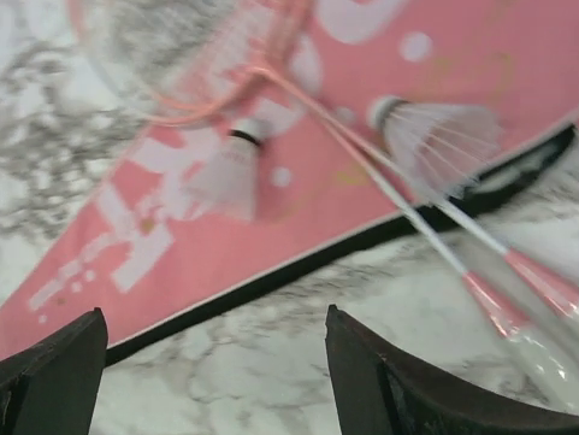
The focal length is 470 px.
Estimate the camera's range to the white shuttlecock at [441, 143]. Roughly is fine. 12 inches
Verify: width of the white shuttlecock at [441, 143] > 1 inch? Return a boolean. True
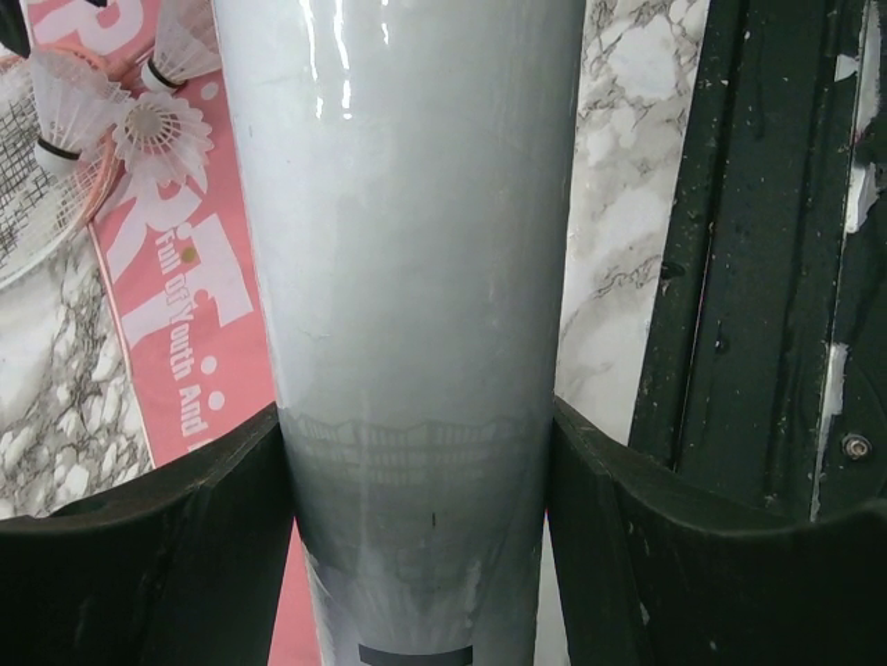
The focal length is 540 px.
Estimate the camera's range to the white shuttlecock at [161, 135]. Roughly is fine. 16 inches
